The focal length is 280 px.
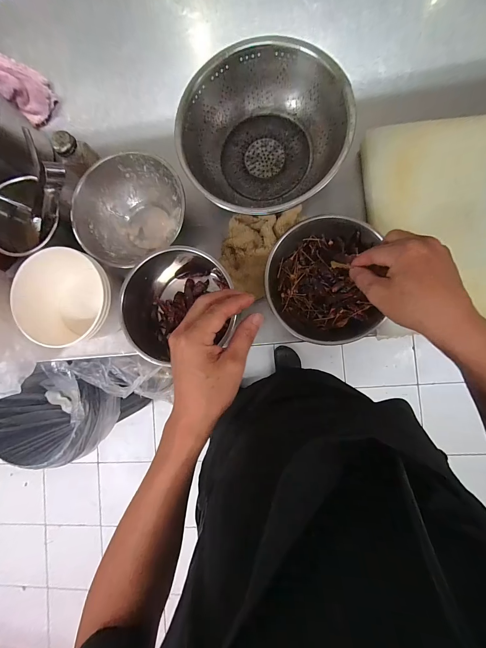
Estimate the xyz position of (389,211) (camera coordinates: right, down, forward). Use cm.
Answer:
(21.2, -16.3, 40.9)

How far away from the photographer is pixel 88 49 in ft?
1.682

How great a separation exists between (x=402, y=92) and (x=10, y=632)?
2563 mm

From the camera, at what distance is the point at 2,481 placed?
1.479m

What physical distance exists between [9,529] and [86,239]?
192.8 cm

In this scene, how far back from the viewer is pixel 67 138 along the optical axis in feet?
1.351

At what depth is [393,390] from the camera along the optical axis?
1.234 m

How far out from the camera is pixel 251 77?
408mm

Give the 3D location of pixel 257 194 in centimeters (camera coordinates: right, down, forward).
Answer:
(2.3, -20.0, 43.7)

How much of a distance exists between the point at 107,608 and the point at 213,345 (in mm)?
257

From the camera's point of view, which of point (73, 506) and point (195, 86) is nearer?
point (195, 86)

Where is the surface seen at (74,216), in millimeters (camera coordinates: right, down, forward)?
(-252, -160, 425)

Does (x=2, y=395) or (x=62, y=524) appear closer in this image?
(x=2, y=395)

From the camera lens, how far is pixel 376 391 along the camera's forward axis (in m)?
1.262

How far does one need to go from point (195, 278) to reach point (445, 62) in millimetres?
515

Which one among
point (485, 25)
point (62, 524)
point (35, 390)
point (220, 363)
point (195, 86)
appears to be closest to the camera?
point (220, 363)

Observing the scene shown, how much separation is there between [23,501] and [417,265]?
6.606 ft

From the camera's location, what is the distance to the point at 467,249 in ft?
1.311

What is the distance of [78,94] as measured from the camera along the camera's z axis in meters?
0.516

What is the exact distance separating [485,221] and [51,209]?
606 millimetres

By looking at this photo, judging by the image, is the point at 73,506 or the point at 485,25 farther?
the point at 73,506

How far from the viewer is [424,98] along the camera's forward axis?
0.450 meters

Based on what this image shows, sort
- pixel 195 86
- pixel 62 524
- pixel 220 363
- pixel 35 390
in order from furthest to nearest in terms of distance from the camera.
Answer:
pixel 62 524 > pixel 35 390 > pixel 195 86 > pixel 220 363
